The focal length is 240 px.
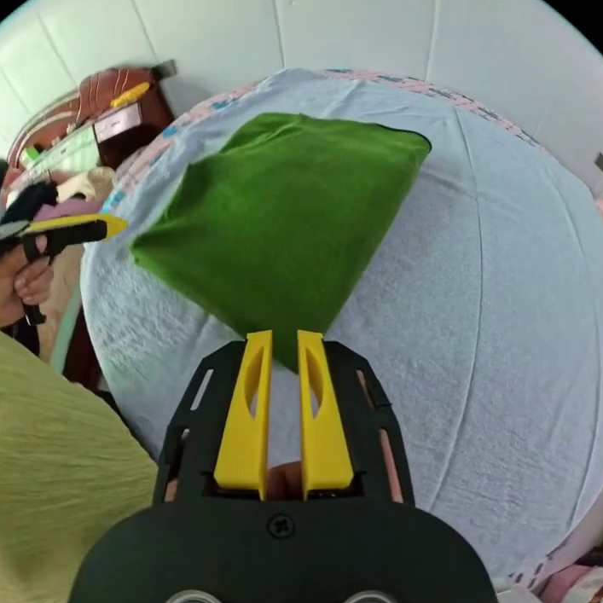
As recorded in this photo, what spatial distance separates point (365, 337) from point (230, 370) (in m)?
0.164

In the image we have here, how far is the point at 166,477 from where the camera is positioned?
0.049 metres

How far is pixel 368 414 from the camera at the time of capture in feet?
0.238

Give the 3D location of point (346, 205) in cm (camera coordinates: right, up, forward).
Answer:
(5.0, 10.8, 25.5)

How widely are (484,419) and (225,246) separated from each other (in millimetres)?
325

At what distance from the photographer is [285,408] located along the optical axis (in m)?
0.199

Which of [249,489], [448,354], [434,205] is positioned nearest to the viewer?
[249,489]

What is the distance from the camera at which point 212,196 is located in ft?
0.932

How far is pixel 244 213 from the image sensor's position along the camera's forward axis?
26.4cm

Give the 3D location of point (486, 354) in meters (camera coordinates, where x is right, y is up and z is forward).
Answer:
(0.198, -0.047, 0.205)

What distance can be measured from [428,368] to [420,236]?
163 mm

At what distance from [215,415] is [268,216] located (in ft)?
0.757

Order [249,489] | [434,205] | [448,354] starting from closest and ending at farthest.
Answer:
[249,489], [448,354], [434,205]

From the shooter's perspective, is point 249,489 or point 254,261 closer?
point 249,489

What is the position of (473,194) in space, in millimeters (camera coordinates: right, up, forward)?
(283, 188, 319)

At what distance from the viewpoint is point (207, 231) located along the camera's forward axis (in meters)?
0.264

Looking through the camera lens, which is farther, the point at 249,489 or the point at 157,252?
the point at 157,252

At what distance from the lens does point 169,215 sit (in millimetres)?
285

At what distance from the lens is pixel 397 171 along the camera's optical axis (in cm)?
28.1

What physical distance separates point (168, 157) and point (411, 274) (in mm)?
490

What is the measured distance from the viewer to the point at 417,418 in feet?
0.608

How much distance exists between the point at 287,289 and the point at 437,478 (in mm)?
231

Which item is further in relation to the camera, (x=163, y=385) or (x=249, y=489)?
(x=163, y=385)
